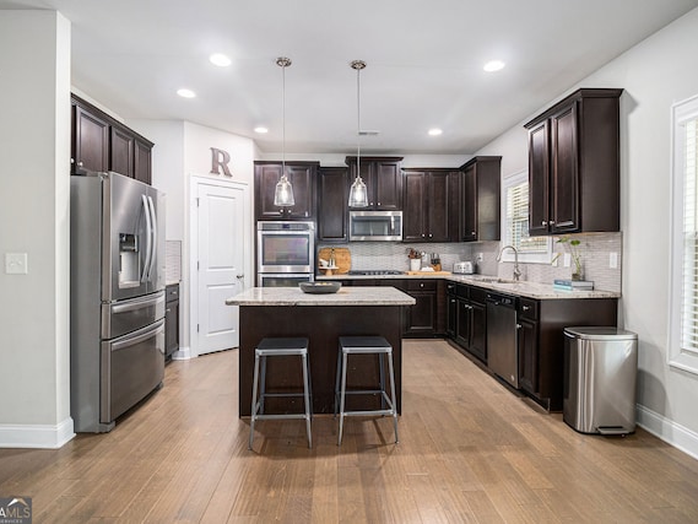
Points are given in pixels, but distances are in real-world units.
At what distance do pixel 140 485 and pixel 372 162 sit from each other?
4.83 metres

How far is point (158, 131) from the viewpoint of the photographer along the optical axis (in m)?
4.79

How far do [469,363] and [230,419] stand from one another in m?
2.75

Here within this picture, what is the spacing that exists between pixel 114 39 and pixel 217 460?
299 cm

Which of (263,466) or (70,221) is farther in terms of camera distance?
(70,221)

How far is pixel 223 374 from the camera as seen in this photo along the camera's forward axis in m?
4.14

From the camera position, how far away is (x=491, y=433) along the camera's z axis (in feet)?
9.26

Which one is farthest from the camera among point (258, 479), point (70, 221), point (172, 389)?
point (172, 389)

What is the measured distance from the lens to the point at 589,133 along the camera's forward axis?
3.17 m

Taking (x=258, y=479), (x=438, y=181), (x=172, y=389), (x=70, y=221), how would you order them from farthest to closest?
(x=438, y=181) → (x=172, y=389) → (x=70, y=221) → (x=258, y=479)

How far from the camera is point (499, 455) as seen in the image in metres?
2.51

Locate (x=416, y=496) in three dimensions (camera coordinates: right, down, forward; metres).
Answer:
(0.34, 1.18, 2.07)

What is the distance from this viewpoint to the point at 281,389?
3074mm

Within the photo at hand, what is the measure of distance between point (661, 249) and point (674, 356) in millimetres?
708

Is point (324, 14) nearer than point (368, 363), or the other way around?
point (324, 14)

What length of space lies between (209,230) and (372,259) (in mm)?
2518

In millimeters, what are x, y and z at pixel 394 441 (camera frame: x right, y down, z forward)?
(298, 1179, 2692)

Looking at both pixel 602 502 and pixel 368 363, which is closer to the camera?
pixel 602 502

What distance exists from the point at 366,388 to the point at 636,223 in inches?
92.4

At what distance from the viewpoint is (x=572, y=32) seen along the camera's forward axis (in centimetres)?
282

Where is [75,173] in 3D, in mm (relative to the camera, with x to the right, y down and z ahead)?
(-2093, -675, 3106)

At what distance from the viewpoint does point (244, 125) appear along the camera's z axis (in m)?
4.92

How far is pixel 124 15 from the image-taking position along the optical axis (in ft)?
8.64
